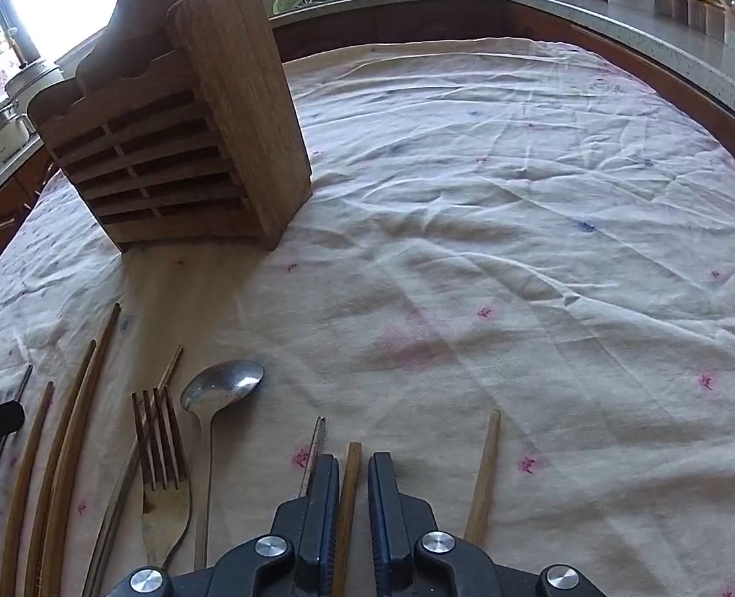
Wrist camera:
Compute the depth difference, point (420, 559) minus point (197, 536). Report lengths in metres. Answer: -0.048
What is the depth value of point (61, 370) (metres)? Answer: 0.187
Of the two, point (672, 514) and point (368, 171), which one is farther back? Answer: point (368, 171)
